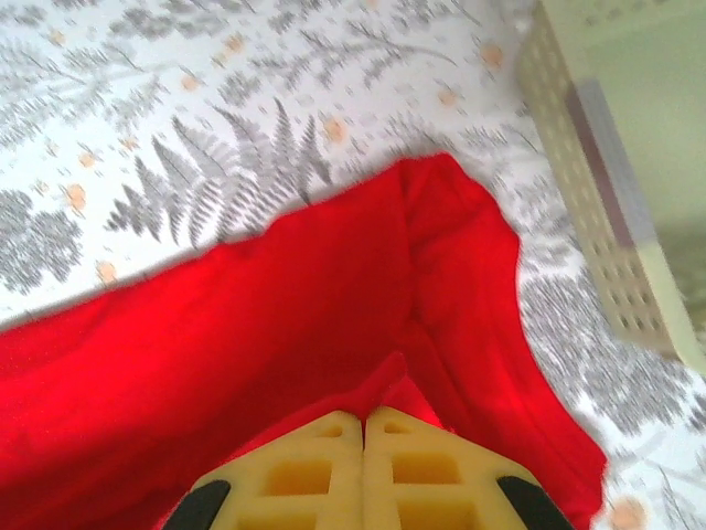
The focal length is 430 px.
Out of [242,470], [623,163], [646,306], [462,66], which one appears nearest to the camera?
[242,470]

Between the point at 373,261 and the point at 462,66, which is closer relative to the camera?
the point at 373,261

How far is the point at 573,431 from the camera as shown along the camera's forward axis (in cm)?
25.2

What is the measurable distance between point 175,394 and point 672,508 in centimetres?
30.4

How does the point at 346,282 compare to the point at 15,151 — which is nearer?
the point at 346,282

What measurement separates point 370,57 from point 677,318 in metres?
0.236

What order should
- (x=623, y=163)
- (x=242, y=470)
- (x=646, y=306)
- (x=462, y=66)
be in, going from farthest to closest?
(x=462, y=66) > (x=646, y=306) > (x=623, y=163) > (x=242, y=470)

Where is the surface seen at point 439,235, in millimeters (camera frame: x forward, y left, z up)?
(266, -51, 18)

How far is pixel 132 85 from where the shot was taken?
301mm

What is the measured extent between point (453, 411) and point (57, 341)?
9.95 inches

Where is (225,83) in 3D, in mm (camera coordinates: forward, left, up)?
(297, 91, 126)

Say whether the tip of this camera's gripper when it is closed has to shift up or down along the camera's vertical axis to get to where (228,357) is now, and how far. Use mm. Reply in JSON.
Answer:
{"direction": "down", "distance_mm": 22}

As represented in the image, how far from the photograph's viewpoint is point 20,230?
0.294 m

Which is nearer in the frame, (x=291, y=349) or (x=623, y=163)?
(x=623, y=163)

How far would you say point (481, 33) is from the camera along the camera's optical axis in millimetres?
290

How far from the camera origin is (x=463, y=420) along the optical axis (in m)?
0.255

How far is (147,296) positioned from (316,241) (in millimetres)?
115

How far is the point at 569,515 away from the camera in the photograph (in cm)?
24.5

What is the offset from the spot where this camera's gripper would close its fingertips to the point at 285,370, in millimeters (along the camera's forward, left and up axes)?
(170, 45, -29)

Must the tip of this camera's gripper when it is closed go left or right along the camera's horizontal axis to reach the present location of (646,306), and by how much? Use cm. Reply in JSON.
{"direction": "right", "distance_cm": 14.4}

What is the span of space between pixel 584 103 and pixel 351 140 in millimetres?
141

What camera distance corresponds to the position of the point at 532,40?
24.5 centimetres

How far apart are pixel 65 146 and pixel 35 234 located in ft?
0.212

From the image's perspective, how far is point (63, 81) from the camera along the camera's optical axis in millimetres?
304

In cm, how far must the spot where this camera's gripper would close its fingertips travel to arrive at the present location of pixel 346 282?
17.5

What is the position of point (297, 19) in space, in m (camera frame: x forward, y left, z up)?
(0.299, 0.041, 0.171)

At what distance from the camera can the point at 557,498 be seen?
0.246 metres
